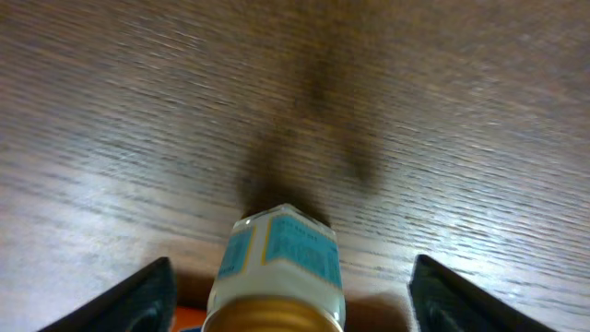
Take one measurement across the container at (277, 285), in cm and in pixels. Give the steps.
Real size ~ 3.7 cm
Opposite edges: (219, 267), (338, 267)
Apparent size = 338 - 219 = 119 px
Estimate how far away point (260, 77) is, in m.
0.094
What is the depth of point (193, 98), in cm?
9.8
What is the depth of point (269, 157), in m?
0.105
